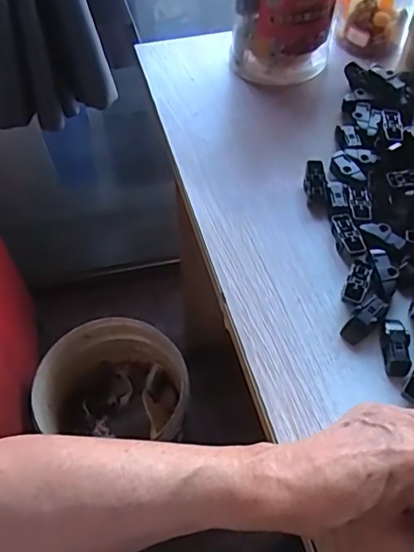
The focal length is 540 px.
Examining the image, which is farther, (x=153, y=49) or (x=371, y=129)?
(x=153, y=49)

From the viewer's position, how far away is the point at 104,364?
3.703 feet

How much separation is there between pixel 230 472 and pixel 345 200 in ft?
0.882

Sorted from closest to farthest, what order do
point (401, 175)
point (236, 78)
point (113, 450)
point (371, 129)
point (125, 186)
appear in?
point (113, 450) → point (401, 175) → point (371, 129) → point (236, 78) → point (125, 186)

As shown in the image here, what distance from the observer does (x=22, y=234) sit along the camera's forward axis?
1.446m

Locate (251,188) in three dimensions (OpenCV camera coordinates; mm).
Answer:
(44, -87, 528)

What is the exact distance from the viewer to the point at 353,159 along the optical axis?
51.1 cm

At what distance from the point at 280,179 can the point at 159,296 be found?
2.600 ft

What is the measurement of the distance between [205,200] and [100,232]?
0.996 metres

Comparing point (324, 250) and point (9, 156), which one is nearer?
point (324, 250)

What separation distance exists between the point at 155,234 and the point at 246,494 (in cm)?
115.9

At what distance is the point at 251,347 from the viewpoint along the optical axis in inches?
16.73

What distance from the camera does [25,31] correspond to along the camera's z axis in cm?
63.9

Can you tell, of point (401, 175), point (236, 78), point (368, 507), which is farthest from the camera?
point (236, 78)

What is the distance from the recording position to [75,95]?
2.255 ft

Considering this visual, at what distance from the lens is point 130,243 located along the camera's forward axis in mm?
1466

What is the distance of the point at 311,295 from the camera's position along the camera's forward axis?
450mm

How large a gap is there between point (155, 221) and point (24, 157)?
0.441m

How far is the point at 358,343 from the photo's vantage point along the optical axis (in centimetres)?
42.1

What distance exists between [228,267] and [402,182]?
17.5 centimetres

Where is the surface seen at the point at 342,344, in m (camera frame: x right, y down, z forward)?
(0.109, 0.055, 0.426)

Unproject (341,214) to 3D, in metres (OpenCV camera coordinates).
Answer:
(0.122, -0.056, 0.478)
